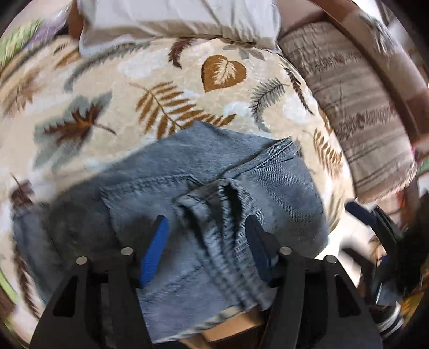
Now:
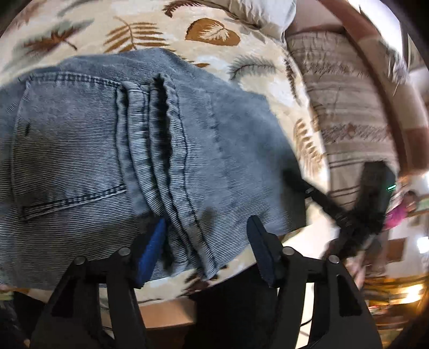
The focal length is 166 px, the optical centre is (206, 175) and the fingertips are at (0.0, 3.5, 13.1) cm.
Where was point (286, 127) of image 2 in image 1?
[307, 147]
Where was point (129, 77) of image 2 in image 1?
[192, 164]
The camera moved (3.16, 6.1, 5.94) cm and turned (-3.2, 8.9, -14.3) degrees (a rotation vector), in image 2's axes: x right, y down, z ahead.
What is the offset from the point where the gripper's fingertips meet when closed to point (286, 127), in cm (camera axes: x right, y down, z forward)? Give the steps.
Match in image 1: (307, 147)
Lens distortion: too large to triangulate
Depth ≈ 28.9 cm
Right of the camera ≈ 15.7 cm
Down from the camera ≈ -9.5 cm
Offset = (right, down, depth) − fingertips = (15.7, -9.5, 28.9) − (0.0, 3.5, 13.1) = (15.7, -13.0, 15.8) cm
Between the fingers? no
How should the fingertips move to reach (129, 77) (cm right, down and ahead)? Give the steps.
Match in image 1: (192, 164)
Lens distortion: too large to triangulate
Depth ≈ 12.2 cm
Right of the camera ≈ -7.1 cm
Down from the camera ≈ -9.1 cm
Offset = (right, down, depth) − fingertips = (-7.1, -9.1, 12.2) − (0.0, 3.5, 13.1) = (-7.1, -12.6, -0.9) cm
Between the fingers? no
